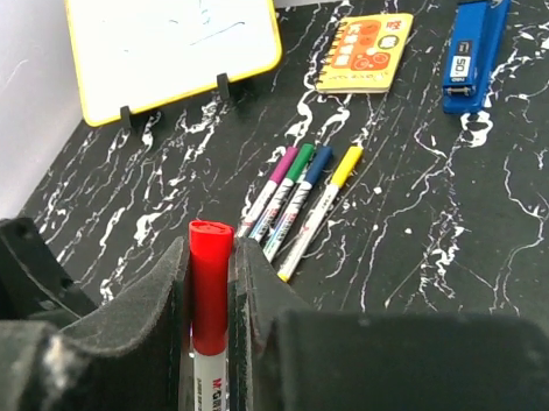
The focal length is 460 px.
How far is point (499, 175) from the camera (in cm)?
35.1
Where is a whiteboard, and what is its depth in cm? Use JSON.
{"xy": [175, 14], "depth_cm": 56.9}
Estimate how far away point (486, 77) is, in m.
0.394
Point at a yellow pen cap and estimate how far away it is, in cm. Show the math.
Pixel: (353, 154)
Opposite edges: (335, 184), (358, 146)
Span in the image = sqrt((358 - 335)**2 + (184 - 146)**2) = 44 px
Real span ~ 4.2 cm
Depth = focal length * real span / span in the image = 460 * 4.2 / 44 = 43.9 cm
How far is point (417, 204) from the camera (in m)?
0.371
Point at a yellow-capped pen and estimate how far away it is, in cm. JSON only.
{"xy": [312, 221], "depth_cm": 39.9}
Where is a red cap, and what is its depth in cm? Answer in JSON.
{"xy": [211, 239], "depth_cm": 12.3}
